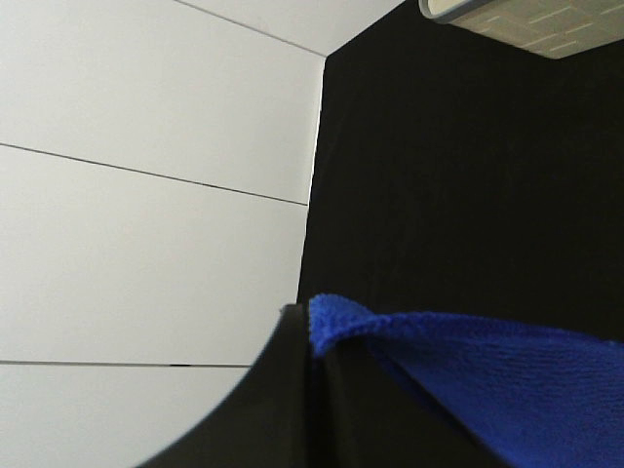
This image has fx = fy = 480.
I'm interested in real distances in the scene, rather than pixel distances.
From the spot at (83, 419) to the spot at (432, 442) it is 32.1 inches.
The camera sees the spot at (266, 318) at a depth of 35.2 inches.
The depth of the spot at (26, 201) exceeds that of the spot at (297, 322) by 24.8 inches.
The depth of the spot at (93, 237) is 30.4 inches.
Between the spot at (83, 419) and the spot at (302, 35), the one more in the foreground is the spot at (83, 419).
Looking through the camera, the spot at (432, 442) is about 2.5 inches away.
